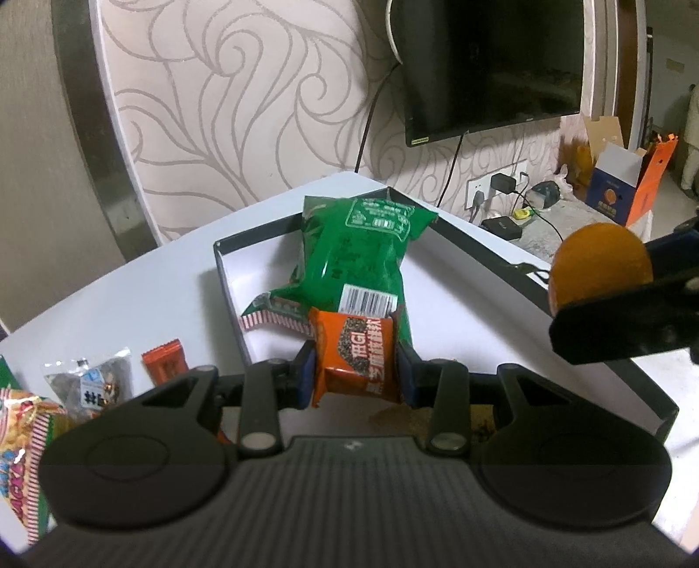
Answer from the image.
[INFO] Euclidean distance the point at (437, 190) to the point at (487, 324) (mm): 609
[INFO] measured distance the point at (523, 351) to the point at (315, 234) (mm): 153
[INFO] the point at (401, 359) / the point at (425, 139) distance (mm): 524
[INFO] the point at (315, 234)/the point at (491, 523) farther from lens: point at (315, 234)
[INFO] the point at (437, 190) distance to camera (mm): 760
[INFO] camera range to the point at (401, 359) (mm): 125
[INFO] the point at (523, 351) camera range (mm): 184
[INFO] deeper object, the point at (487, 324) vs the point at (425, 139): point at (425, 139)
